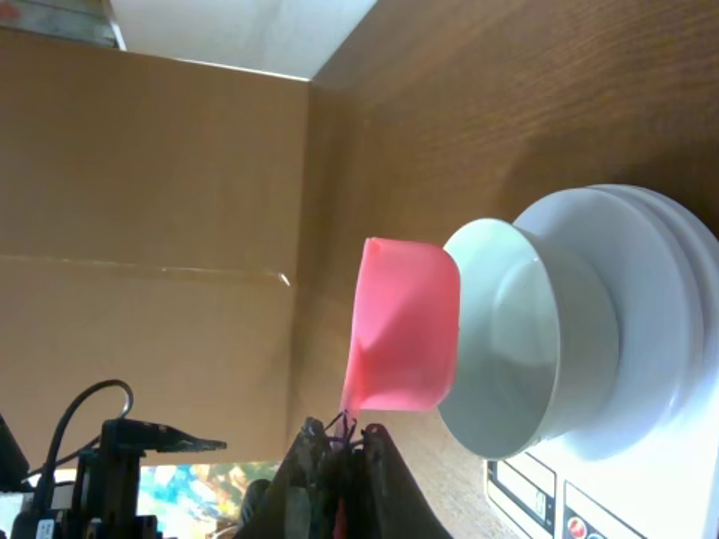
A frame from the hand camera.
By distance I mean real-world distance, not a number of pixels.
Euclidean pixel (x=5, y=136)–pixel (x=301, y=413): 731mm.
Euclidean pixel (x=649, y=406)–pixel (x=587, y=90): 193mm.
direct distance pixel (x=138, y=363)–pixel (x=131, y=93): 516mm.
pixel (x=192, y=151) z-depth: 946mm.
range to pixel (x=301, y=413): 915mm.
